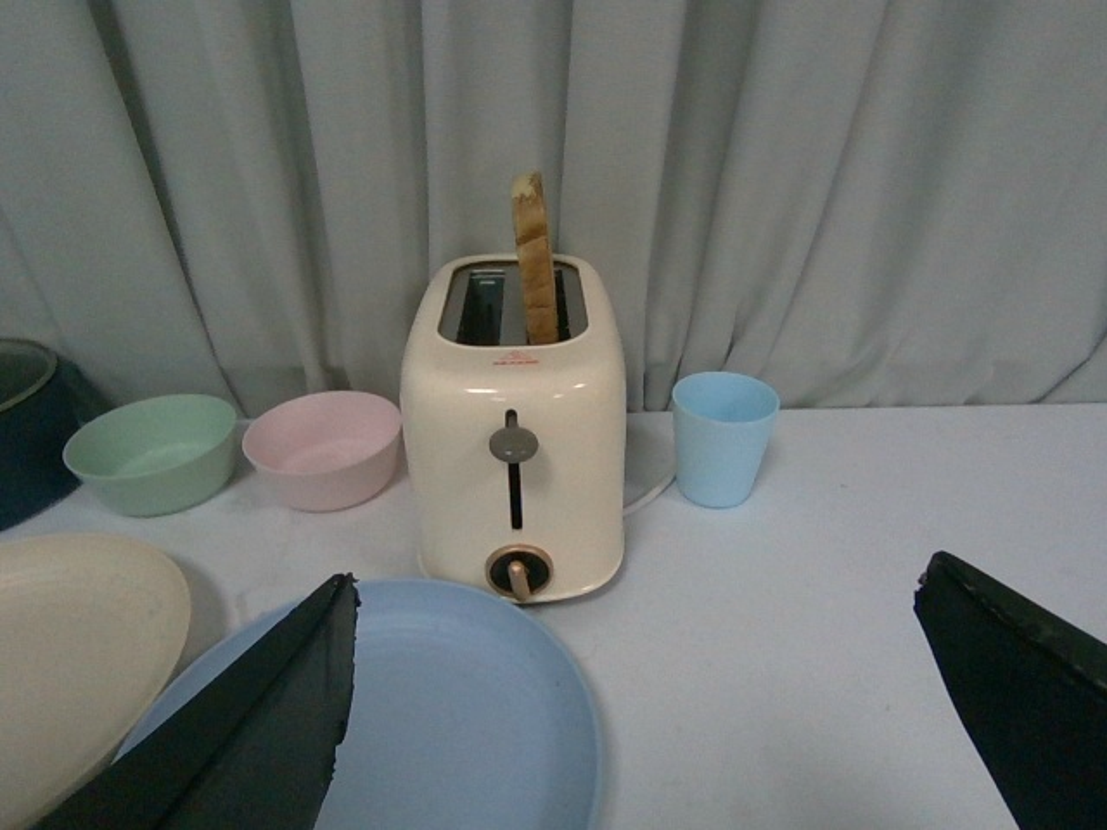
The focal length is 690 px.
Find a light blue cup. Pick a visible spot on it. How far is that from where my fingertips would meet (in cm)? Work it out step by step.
Where the fingertips would meet: pixel (608, 577), depth ≈ 10.0 cm
Light blue cup: pixel (716, 424), depth ≈ 47.3 cm
Ahead = object depth − fingertip depth = 47.3 − 10.0 = 37.3 cm
Right of the fingertips ≈ 10.4 cm
Down from the fingertips ≈ -2.2 cm
Straight-line distance = √(ahead² + right² + down²) = √(37.3² + 10.4² + (-2.2)²) = 38.8 cm
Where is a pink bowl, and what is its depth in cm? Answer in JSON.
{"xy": [324, 450], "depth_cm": 58.0}
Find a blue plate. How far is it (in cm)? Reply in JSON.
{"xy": [474, 725], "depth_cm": 36.2}
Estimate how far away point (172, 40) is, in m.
0.45
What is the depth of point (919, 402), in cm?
64.7
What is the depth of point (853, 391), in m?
0.64
